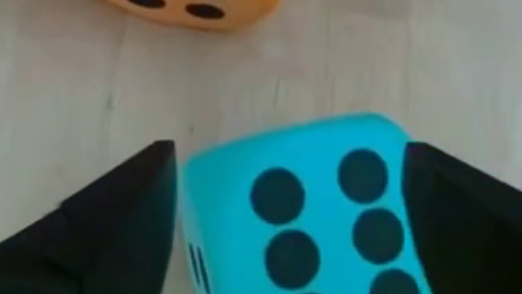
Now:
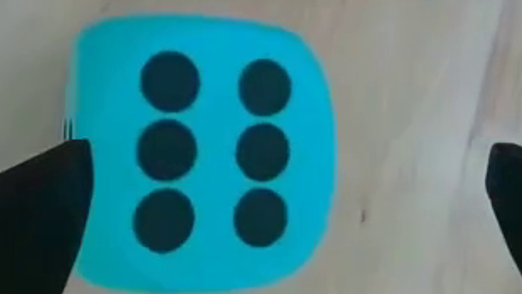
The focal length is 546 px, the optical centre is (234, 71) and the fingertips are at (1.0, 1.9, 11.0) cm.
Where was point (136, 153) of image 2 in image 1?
[266, 270]
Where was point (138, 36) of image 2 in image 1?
[238, 162]
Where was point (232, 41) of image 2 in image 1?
[322, 142]
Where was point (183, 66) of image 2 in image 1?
[285, 178]
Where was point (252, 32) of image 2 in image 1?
[338, 128]
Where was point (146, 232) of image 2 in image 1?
out of view
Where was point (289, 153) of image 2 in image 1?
[403, 230]
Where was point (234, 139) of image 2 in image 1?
[348, 232]
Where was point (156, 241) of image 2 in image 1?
out of view
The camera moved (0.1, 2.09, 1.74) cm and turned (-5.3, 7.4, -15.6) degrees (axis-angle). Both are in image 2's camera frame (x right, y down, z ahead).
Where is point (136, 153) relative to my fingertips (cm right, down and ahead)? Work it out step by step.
In image 1: (266, 270)
Lens distortion: small
Corrected for the turn = (266, 270) rotated by (5.3, -7.4, 15.6) degrees = (149, 208)
Shift in y = 208 − 153 = 55 px
Pixels from centre = 208 − 71 = 137 px
Depth = (focal length × move down − pixels from centre × move ahead) / shift = (546 × 2.09 − 137 × 1.74) / 55 = (1141.14 − 238.38) / 55 = 902.76 / 55 = 16.4 cm
Right of the camera = (x − centre x) × depth / focal length = (136 − 234) × 16.4 / 546 = -2.9 cm
Down from the camera = (y − centre y) × depth / focal length = (153 − 71) × 16.4 / 546 = 2.5 cm
From the fingertips = (right, down, depth) − fingertips = (-2.9, 2.5, 16.4) − (1.0, 1.9, 11.0) = (-3.9, 0.6, 5.4) cm
Between the fingers? no
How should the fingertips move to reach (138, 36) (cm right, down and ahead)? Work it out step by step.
In image 1: (238, 162)
Lens distortion: small
Corrected for the turn = (238, 162) rotated by (5.3, -7.4, 15.6) degrees = (150, 100)
Shift in y = 100 − 36 = 64 px
Pixels from centre = 100 − 71 = 29 px
Depth = (focal length × move down − pixels from centre × move ahead) / shift = (546 × 2.09 − 29 × 1.74) / 64 = (1141.14 − 50.46) / 64 = 1090.68 / 64 = 17.0 cm
Right of the camera = (x − centre x) × depth / focal length = (138 − 234) × 17.0 / 546 = -3.0 cm
Down from the camera = (y − centre y) × depth / focal length = (36 − 71) × 17.0 / 546 = -1.1 cm
From the fingertips = (right, down, depth) − fingertips = (-3.0, -1.1, 17.0) − (1.0, 1.9, 11.0) = (-4.0, -3.0, 6.0) cm
Between the fingers? no
